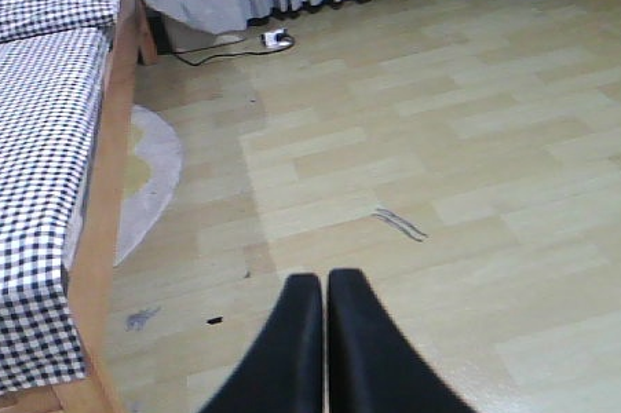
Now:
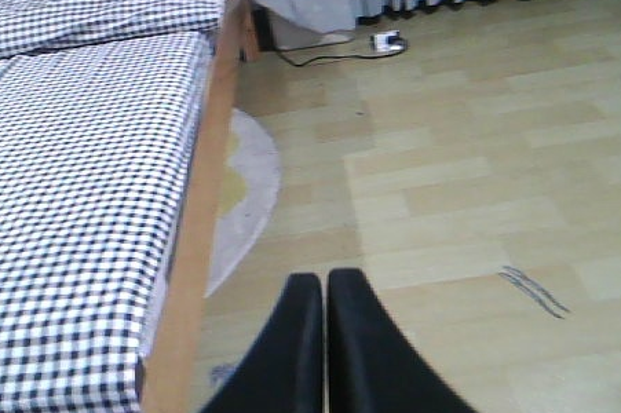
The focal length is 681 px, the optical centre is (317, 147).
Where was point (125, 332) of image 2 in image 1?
[50, 245]
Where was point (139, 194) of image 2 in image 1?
[52, 152]
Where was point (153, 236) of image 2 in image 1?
[67, 180]
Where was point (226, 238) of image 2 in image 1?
[135, 213]
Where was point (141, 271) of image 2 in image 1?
[59, 204]
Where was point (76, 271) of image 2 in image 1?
[2, 208]
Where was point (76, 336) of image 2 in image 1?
[8, 252]
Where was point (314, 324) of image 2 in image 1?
on the gripper
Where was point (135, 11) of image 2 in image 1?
[35, 11]
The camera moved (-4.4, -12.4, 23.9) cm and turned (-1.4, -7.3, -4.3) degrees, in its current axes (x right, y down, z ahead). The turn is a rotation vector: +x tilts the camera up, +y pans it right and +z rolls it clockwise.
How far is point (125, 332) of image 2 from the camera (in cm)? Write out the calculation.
Match in image 1: (50, 245)
Lens distortion: small
Corrected for the turn = (50, 245) rotated by (1.4, 7.3, 4.3) degrees = (141, 208)
Disparity in y = 208 - 332 = -124 px
Pixels from centre = 208 - 147 = 61 px
Depth = (focal length · move down - pixels from centre · move ahead) / disparity = (681 · (-12.4) - 61 · 23.9) / (-124) = (-8444.4 - 1457.9) / (-124) = -9902.3 / (-124) = 79.9 cm
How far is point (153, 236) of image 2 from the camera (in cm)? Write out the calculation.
Match in image 1: (67, 180)
Lens distortion: small
Corrected for the turn = (67, 180) rotated by (1.4, 7.3, 4.3) degrees = (161, 147)
Disparity in y = 147 - 236 = -89 px
Pixels from centre = 147 - 147 = 0 px
Depth = (focal length · move down - pixels from centre · move ahead) / disparity = (681 · (-12.4) - 0 · 23.9) / (-89) = (-8444.4 - 0) / (-89) = -8444.4 / (-89) = 94.9 cm
